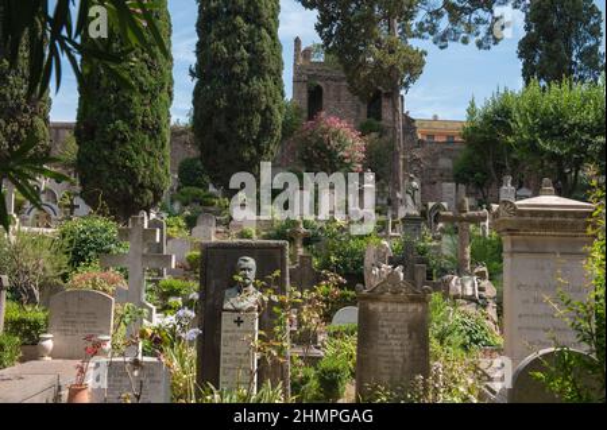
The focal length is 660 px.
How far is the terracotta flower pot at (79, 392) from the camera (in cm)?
592.2
